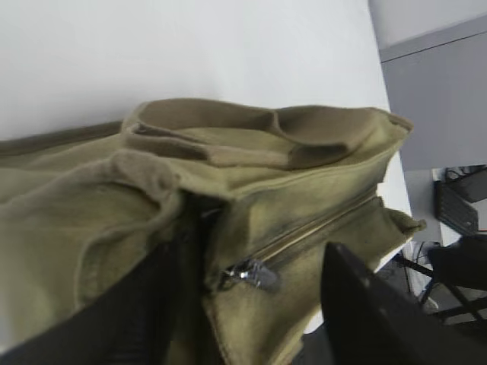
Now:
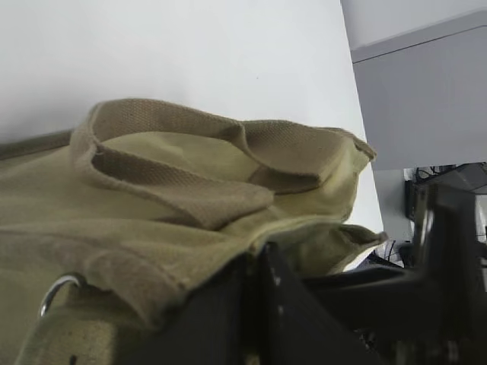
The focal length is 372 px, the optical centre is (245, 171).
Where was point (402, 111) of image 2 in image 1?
[432, 109]
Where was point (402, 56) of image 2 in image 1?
[431, 54]
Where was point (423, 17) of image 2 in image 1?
[454, 15]
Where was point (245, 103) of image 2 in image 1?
[281, 96]
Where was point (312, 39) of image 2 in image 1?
[343, 36]
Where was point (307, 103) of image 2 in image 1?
[339, 98]
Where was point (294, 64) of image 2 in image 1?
[326, 60]
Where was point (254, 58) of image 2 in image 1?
[289, 54]
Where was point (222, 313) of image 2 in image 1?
on the gripper
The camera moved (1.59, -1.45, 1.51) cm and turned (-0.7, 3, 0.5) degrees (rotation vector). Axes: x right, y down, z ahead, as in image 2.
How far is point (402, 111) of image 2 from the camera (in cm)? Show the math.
Same point in image 1: (432, 109)
Lens distortion: small
With the camera's turn undone = (432, 109) rotated by (0.7, -3, -0.5) degrees = (408, 104)
Parallax in y = 104 - 111 = -7 px, too small to triangulate
Estimated depth ≈ 70.3 cm
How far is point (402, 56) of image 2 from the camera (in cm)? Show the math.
Same point in image 1: (431, 54)
Lens distortion: small
With the camera's turn undone = (431, 54) rotated by (0.7, -3, -0.5) degrees = (407, 50)
Parallax in y = 50 - 56 = -6 px, too small to triangulate
Estimated depth ≈ 65.4 cm
